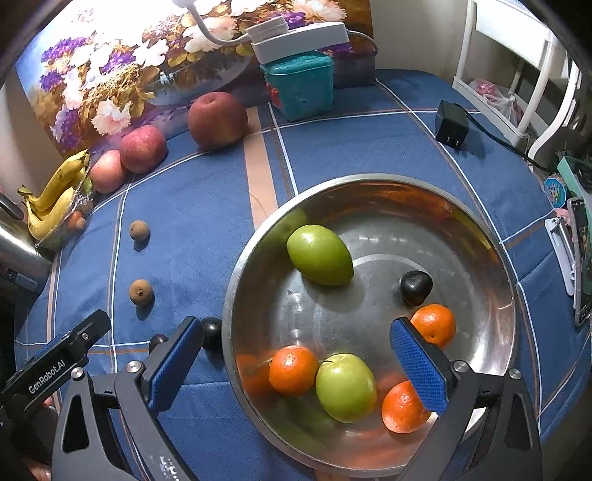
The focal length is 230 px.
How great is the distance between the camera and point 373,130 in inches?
9.63

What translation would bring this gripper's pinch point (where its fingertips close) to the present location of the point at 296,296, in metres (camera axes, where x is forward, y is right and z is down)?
(0.052, 0.000, -0.002)

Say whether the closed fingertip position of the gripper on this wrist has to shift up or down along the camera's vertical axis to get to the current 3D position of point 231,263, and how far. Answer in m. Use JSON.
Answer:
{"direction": "up", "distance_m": 0.029}

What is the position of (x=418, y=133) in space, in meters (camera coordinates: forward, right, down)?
(0.237, 0.164, -0.161)

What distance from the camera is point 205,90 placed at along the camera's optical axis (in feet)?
0.845

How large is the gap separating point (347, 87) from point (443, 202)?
0.271 meters

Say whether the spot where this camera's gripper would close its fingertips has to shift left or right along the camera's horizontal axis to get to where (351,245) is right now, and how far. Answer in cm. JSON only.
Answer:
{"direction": "right", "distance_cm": 4.8}

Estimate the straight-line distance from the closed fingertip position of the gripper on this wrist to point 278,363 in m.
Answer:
0.037

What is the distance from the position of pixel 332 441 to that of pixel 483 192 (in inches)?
11.64

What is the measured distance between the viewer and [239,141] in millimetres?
262

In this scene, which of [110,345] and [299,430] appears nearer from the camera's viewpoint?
[299,430]

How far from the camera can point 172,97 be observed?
0.816 feet

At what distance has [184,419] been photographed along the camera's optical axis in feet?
0.483

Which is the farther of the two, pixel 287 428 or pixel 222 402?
pixel 222 402

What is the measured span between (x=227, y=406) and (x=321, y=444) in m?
0.082

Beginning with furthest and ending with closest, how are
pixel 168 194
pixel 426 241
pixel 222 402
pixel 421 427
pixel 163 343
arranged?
1. pixel 168 194
2. pixel 426 241
3. pixel 222 402
4. pixel 421 427
5. pixel 163 343

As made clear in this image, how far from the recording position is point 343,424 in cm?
13.4

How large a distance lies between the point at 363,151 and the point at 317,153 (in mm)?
54

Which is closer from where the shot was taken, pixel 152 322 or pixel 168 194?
pixel 152 322

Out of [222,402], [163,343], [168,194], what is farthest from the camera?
[168,194]

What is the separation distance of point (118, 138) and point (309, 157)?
1.098ft

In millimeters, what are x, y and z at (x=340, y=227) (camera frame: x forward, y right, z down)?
(193, 40, -24)

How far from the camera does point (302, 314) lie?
176 mm

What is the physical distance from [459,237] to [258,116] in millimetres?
301

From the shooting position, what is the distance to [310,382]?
0.130 m

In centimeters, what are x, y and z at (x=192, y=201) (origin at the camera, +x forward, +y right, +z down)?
(23.4, -11.6, -6.0)

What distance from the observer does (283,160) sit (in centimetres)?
23.8
